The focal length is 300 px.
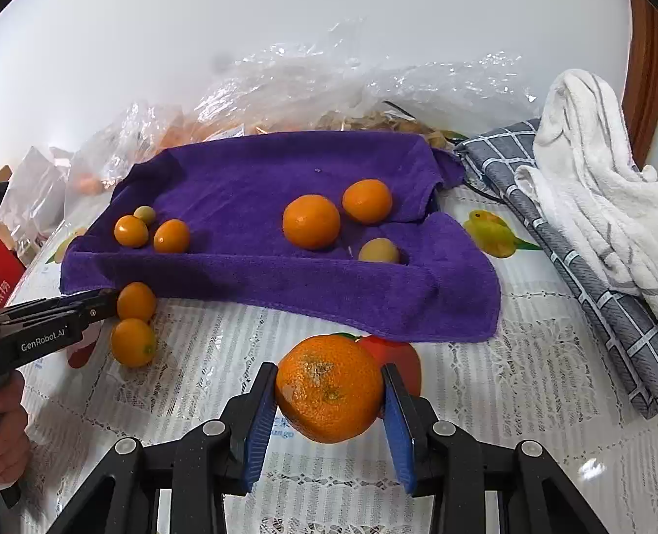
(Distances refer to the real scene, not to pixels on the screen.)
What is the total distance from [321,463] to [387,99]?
0.317 m

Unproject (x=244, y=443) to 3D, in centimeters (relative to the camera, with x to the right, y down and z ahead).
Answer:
(-2.2, 4.5, 6.6)

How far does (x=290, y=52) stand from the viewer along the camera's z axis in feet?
1.029

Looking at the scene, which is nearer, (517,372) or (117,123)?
(517,372)

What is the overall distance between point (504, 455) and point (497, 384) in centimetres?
9.7

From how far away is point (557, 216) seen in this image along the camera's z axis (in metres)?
0.189

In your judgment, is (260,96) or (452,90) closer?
(452,90)

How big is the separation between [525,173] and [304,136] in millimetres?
232

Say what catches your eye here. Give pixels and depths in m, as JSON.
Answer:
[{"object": "mandarin", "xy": [329, 386], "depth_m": 0.094}]

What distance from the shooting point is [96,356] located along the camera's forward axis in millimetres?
178

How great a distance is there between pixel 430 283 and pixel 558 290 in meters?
0.125

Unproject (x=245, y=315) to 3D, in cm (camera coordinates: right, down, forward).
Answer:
(-5.6, 3.2, 19.5)

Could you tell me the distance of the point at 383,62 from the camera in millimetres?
291

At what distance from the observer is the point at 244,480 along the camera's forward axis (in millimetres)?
59

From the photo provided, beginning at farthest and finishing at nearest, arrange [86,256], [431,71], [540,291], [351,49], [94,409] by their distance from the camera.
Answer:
1. [351,49]
2. [431,71]
3. [86,256]
4. [540,291]
5. [94,409]

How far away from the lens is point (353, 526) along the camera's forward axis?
0.102m

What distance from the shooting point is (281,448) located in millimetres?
133

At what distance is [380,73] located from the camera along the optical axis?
288mm
